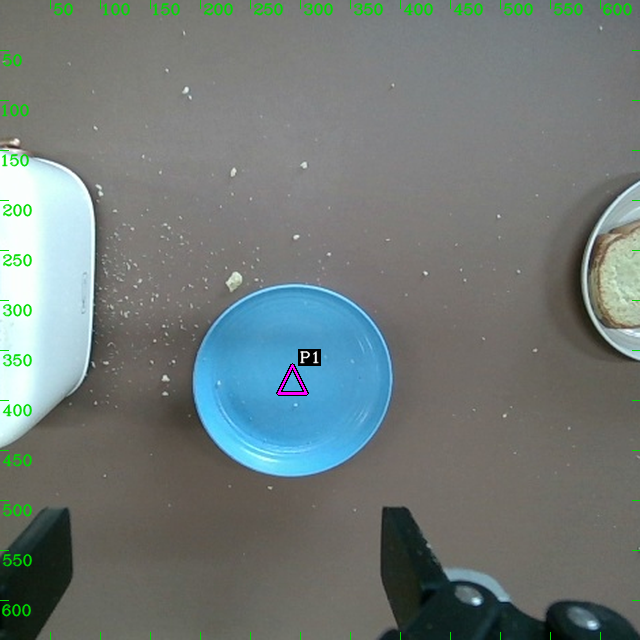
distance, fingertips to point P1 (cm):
38
